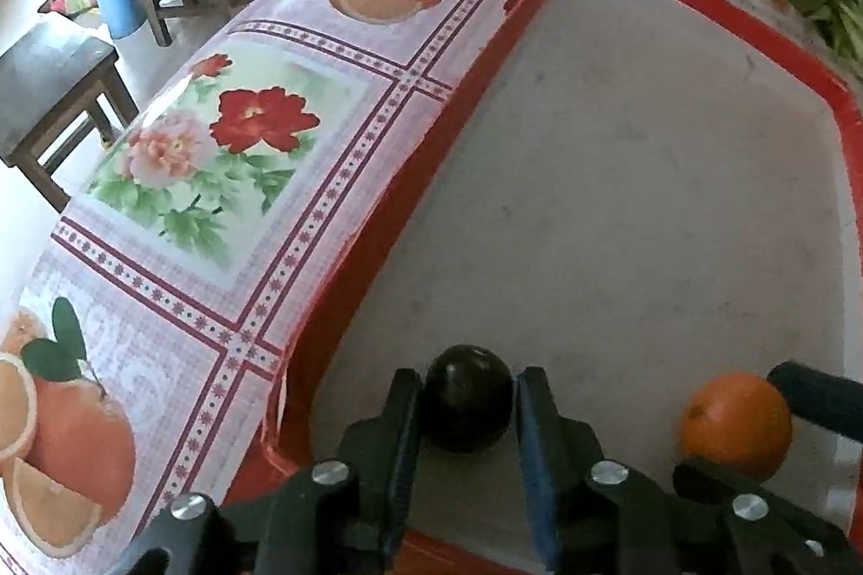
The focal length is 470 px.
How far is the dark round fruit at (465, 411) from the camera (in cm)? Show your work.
Physical size ≈ 2.8 cm
Edges: (457, 452), (478, 346)
Size in pixels = √((478 − 457)² + (452 − 346)²) = 108 px
Depth = focal length × physical size / size in pixels = 470 × 2.8 / 108 = 12.2 cm
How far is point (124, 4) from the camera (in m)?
1.062
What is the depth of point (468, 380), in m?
0.112
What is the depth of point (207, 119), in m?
0.156
